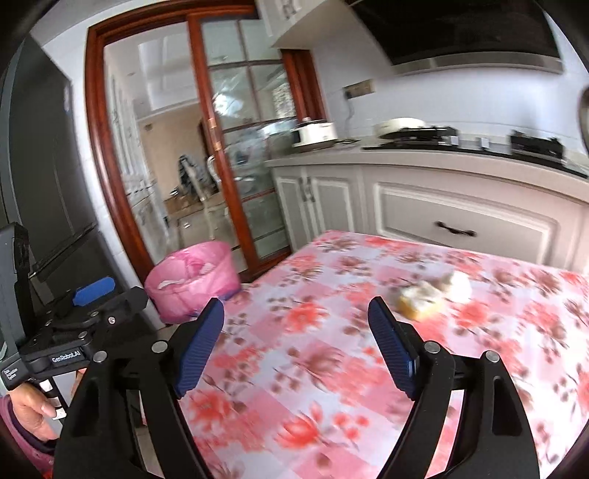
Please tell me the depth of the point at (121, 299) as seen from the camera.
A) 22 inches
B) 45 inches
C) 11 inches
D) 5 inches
D

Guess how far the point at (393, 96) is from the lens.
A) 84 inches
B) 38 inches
B

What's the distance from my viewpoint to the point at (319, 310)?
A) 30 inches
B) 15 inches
B

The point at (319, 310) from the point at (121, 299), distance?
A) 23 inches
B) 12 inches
B

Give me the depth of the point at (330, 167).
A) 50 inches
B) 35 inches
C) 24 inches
B

